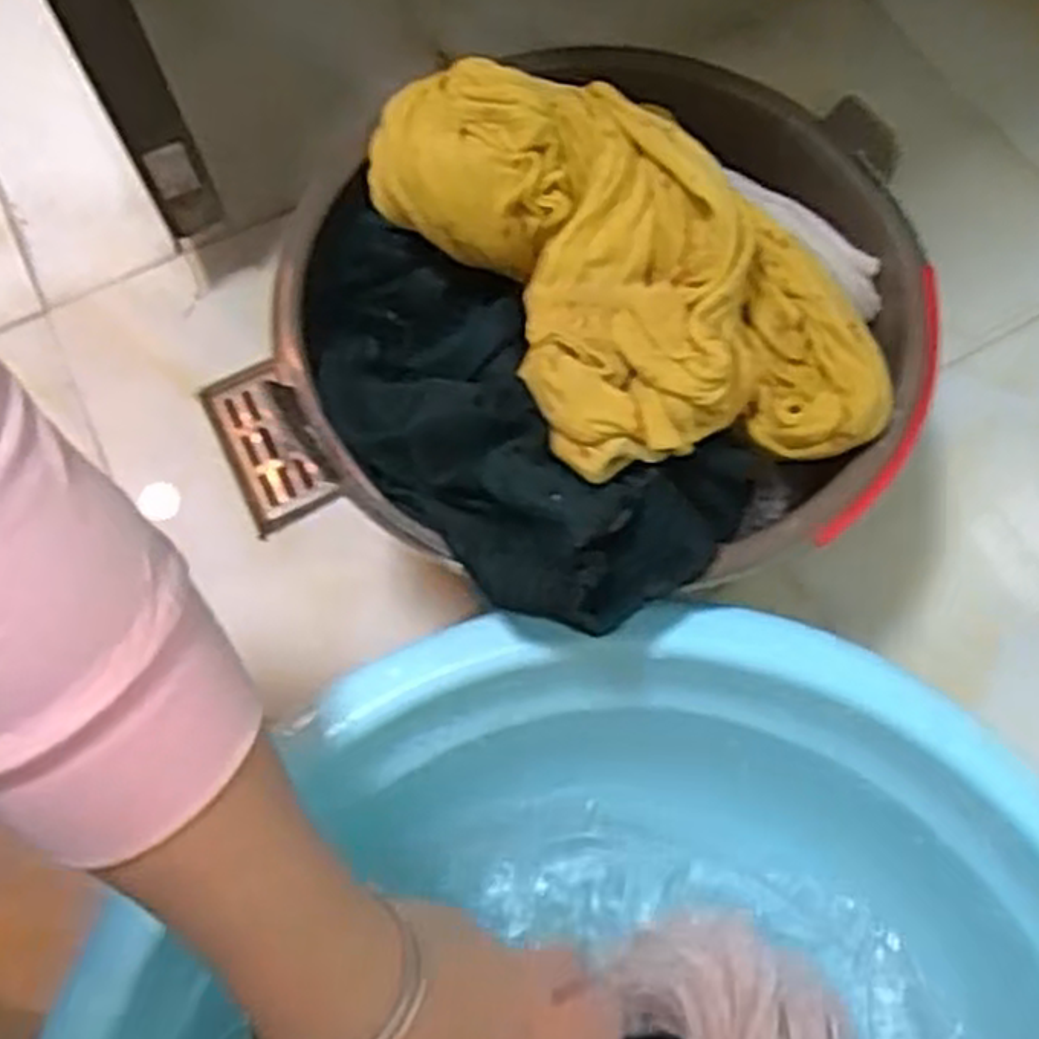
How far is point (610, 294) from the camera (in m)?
0.395
